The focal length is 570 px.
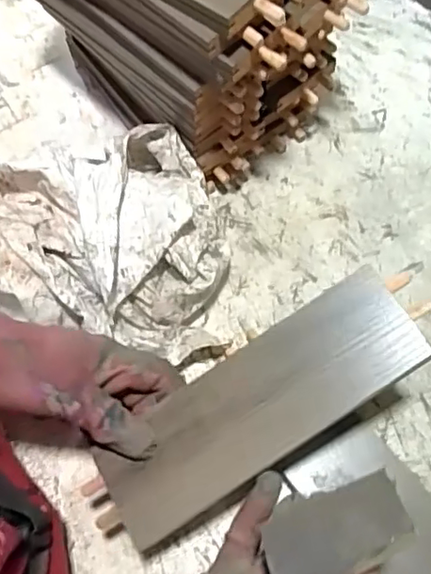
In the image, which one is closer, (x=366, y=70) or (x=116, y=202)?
(x=116, y=202)

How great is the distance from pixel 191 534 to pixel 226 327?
14.4cm

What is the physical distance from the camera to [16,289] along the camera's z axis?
41.4 centimetres

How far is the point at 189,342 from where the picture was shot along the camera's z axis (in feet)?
1.358

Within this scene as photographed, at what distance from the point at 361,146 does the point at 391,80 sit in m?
0.080

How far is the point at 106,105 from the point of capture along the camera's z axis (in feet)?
1.778

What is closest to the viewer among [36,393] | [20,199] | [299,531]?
[299,531]

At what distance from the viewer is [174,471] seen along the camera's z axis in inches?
13.39

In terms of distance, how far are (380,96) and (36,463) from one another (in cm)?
41.7

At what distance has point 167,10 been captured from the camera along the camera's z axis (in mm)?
344

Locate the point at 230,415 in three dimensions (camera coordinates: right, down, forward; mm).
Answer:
(9, 75, 337)

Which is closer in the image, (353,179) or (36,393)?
(36,393)

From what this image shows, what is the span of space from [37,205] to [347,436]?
282 millimetres

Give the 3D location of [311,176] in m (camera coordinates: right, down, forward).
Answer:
(0.083, -0.095, 0.487)

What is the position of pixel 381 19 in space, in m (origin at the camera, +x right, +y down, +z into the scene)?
(0.164, -0.264, 0.550)

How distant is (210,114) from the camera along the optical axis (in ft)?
1.335

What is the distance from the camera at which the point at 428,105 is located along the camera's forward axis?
1.653 feet

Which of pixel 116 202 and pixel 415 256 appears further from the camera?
pixel 415 256

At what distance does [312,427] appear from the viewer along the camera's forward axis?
325mm

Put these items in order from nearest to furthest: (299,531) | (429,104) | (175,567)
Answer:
(299,531), (175,567), (429,104)

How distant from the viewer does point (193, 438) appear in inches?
13.42

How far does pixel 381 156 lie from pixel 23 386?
13.53 inches

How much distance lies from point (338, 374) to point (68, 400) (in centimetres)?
15.2
